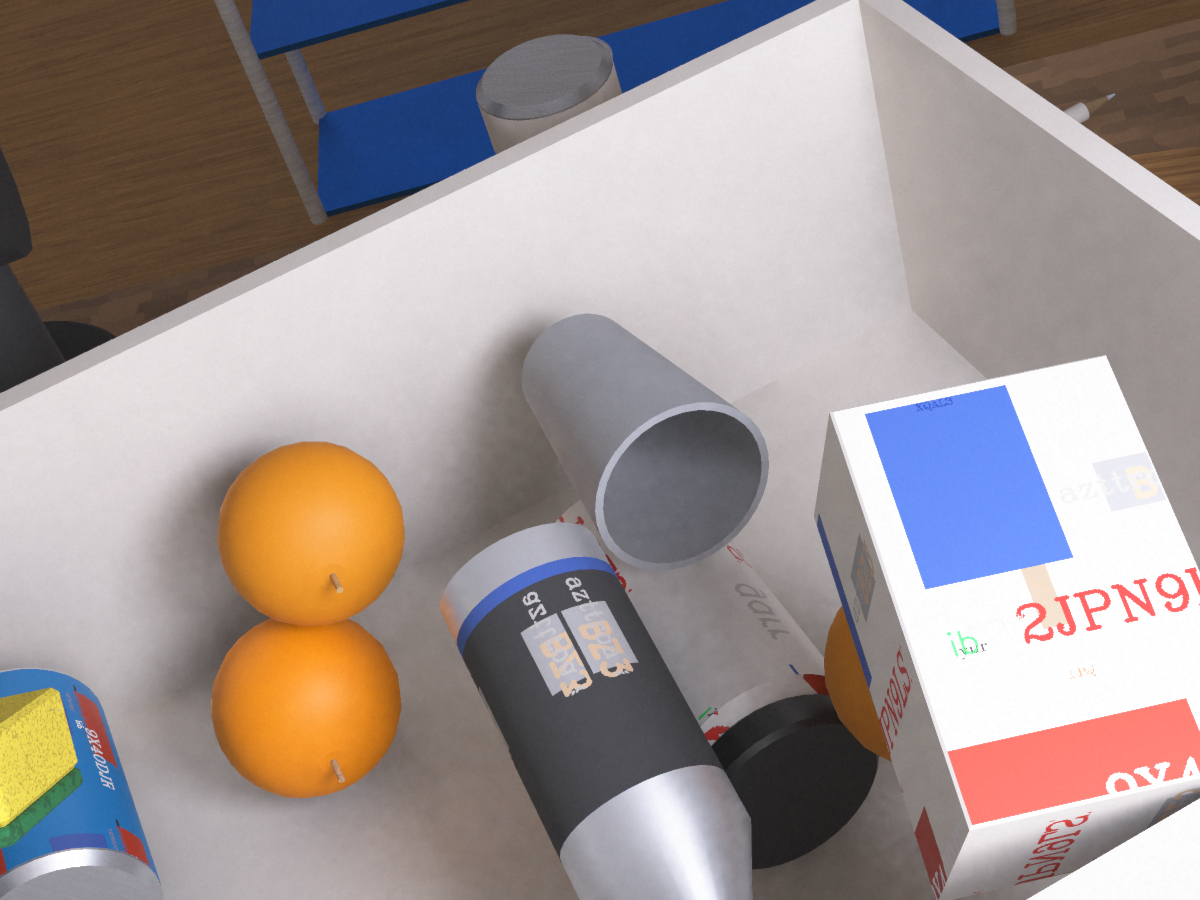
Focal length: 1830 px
What's the distance from my viewpoint to the cup @ (665,469)? 69.8 centimeters
Depth of the point at (30,717) from the viewer? 57.5 centimeters
Give the depth of the point at (430,258) relative to the camera. 72.1 centimeters
